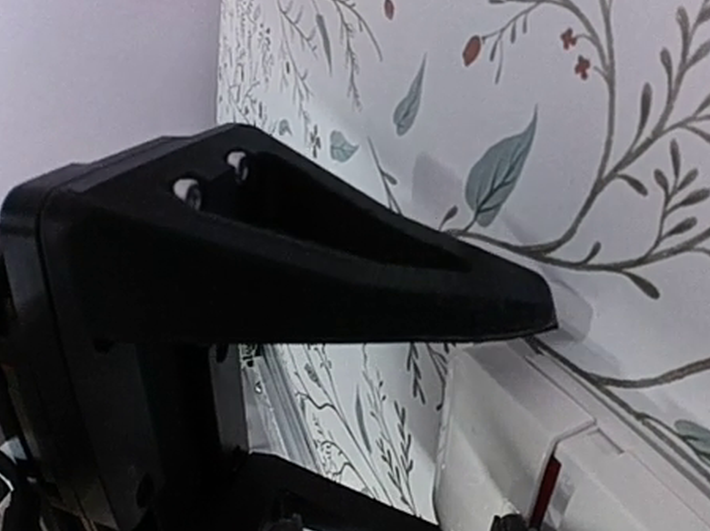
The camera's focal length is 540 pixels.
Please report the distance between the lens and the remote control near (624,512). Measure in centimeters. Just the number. 6.4
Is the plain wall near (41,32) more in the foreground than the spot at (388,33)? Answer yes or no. No
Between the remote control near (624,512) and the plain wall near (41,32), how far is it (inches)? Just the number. 25.6
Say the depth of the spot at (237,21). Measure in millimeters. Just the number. 421
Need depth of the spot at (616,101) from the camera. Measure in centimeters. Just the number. 7.8
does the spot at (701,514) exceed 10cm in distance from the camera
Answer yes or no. No
